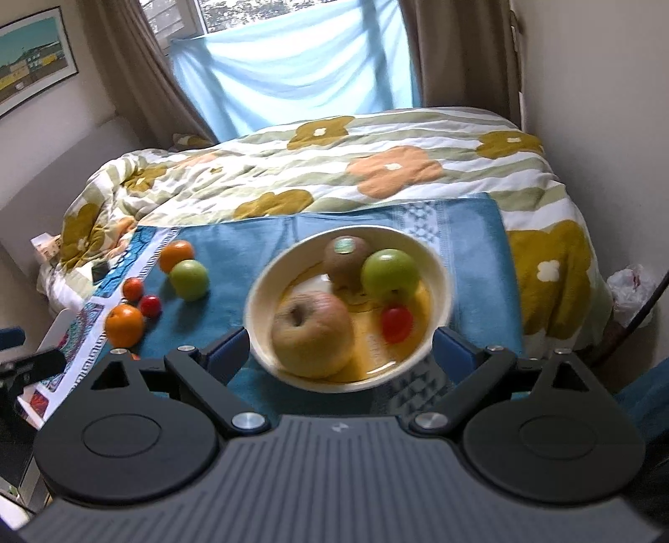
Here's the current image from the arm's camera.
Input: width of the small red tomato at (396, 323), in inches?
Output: 1.1
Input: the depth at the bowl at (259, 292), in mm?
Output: 324
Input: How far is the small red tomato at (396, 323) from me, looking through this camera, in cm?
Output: 26.6
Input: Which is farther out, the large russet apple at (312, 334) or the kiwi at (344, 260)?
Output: kiwi
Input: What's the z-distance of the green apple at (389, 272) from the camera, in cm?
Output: 27.8
